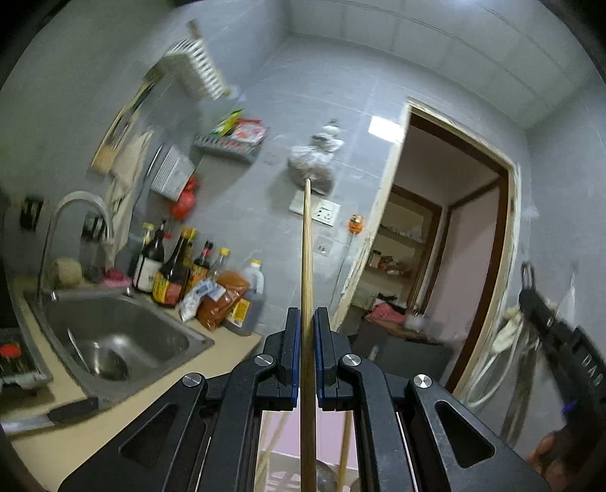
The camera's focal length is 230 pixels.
How far away from the viewer does the single wooden chopstick at (307, 265) sit?
(A) 26.8 centimetres
(B) 14.8 centimetres
(C) 48.3 centimetres
(D) 87.3 centimetres
-> B
Estimate the camera's range to the orange packet at (224, 299).
(A) 69.2 centimetres
(B) 134.9 centimetres
-> A
Do you think the spot at (442, 161) or the hanging plastic bag at (314, 159) is closer to the camera?
(A) the hanging plastic bag at (314, 159)
(B) the spot at (442, 161)
-> A
Find the distance between the spot at (342, 92) and the camera.
(A) 197.3 centimetres
(B) 88.0 centimetres
(C) 58.7 centimetres
(D) 131.7 centimetres
-> B
depth of the spot at (408, 232)
(A) 209.7 centimetres
(B) 453.0 centimetres
(C) 97.0 centimetres
(D) 44.9 centimetres
-> A
How much distance separates the camera from the spot at (144, 91)?
(A) 42.2 centimetres
(B) 89.8 centimetres
(C) 19.8 centimetres
(D) 9.3 centimetres
-> A
Depth of the spot at (435, 250) from the viewer?
(A) 401.4 centimetres
(B) 94.5 centimetres
(C) 194.8 centimetres
-> C
